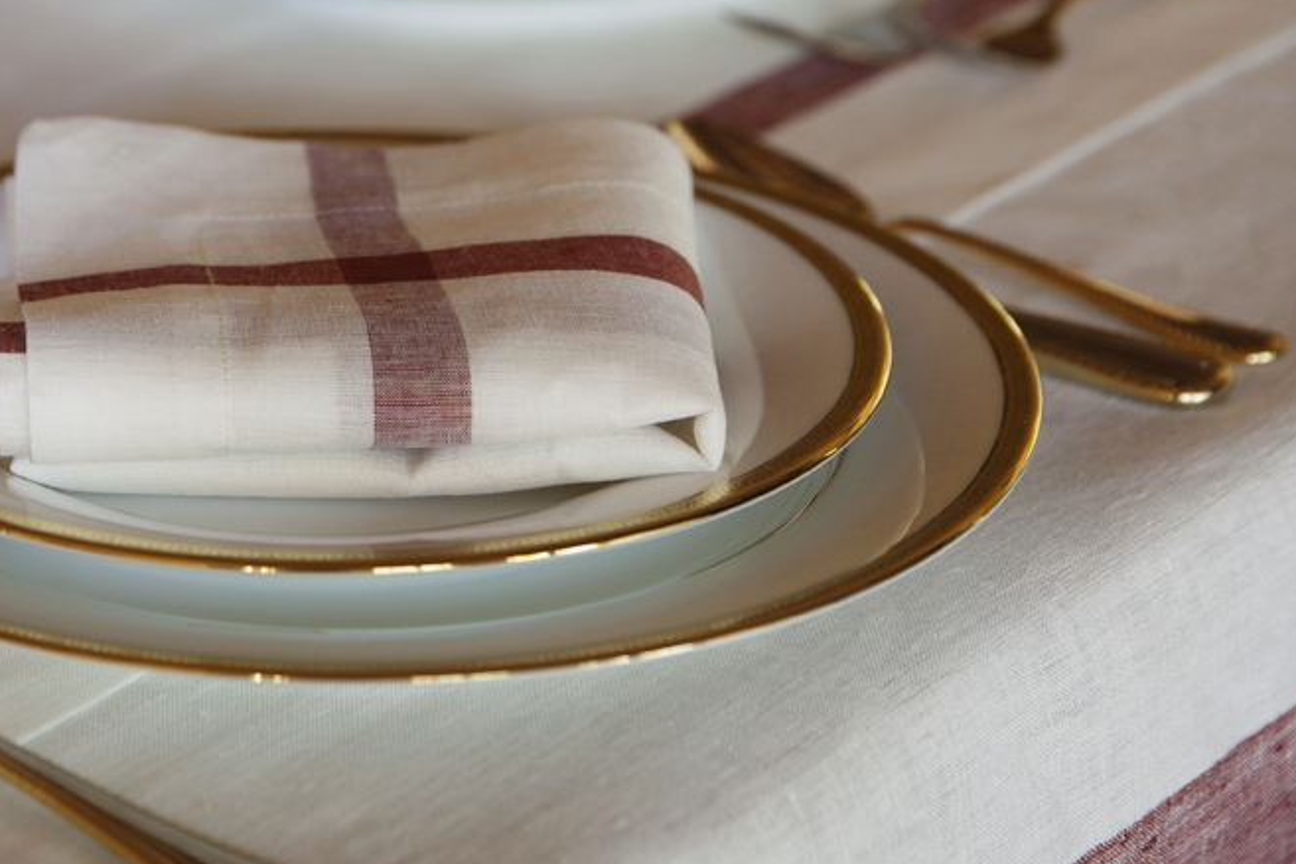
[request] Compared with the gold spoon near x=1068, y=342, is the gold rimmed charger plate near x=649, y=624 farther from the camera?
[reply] No
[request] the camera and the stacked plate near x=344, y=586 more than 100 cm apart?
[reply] No
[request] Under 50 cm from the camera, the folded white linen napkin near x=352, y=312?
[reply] No
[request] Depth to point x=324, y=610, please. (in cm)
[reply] I'd estimate 71.5 cm.
